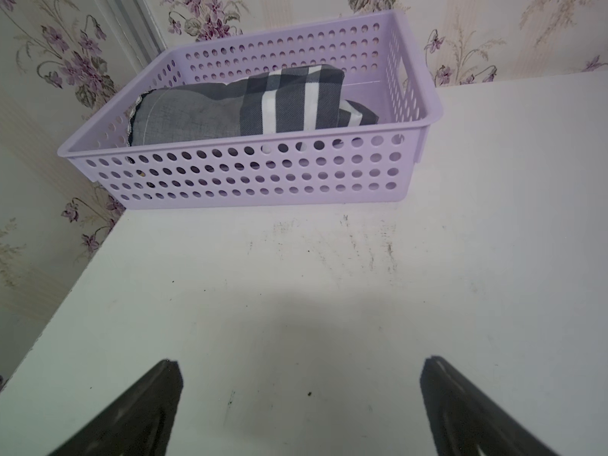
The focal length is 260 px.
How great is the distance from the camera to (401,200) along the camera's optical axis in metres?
0.24

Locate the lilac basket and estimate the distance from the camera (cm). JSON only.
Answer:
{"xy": [249, 178], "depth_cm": 23.4}

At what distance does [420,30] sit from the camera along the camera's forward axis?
1.078 ft

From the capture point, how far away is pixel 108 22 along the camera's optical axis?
0.34 m

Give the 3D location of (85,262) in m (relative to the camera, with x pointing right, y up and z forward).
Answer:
(-0.269, -0.040, 0.314)

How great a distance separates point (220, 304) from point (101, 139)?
221 millimetres

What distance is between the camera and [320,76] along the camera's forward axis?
256 mm

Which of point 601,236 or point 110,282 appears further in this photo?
point 110,282

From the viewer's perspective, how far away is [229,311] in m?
0.21

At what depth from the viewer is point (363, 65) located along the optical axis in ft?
1.22

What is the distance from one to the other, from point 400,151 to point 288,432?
19.2 cm

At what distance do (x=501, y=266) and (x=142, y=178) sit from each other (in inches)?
12.76

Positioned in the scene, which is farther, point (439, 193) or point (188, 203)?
point (188, 203)

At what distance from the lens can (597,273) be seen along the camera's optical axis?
17.8 cm

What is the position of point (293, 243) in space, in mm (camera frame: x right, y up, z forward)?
(-10, -13, 235)

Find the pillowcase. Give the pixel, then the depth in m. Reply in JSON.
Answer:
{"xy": [241, 106], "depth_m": 0.262}

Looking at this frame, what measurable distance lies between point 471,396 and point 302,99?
0.25 metres

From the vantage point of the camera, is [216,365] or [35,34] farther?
[35,34]

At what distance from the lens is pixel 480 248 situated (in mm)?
203
